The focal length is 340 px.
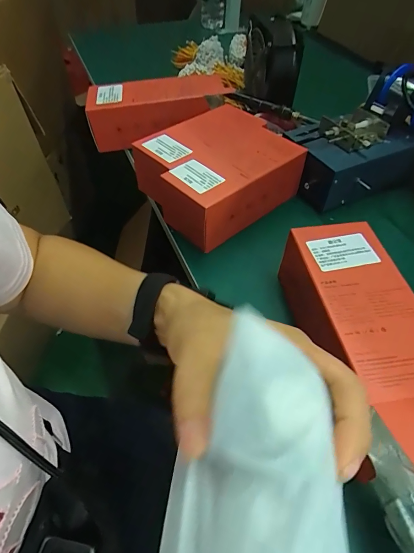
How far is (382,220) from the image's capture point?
1.567ft

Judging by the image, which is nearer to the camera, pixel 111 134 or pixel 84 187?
pixel 111 134

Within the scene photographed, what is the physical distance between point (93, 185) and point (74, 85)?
38.7 centimetres

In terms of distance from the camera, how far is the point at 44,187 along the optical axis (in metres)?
0.822

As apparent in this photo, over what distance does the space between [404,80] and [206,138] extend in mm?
289

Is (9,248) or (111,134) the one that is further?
(111,134)

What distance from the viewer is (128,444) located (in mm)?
439

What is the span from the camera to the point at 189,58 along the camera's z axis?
769 millimetres

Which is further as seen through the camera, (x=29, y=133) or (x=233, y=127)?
(x=29, y=133)

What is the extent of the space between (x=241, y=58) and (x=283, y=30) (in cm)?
18.7

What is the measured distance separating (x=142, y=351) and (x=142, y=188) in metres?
0.480

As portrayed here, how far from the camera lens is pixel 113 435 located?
44.2 cm

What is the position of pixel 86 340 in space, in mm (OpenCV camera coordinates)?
(-300, 159, 844)

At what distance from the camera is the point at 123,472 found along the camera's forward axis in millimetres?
430

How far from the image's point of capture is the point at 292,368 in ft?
0.475

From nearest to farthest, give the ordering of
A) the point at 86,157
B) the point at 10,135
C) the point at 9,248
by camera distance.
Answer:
the point at 9,248, the point at 10,135, the point at 86,157

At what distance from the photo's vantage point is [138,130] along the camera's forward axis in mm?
542

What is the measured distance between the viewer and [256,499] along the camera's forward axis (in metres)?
0.122

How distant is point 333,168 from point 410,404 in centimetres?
31.0

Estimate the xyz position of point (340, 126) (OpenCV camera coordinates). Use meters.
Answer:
(0.182, -0.205, 0.463)

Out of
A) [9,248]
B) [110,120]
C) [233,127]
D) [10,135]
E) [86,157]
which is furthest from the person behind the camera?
[86,157]

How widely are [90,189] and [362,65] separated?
1119 mm

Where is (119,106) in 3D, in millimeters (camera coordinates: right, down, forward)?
(-137, -266, 531)
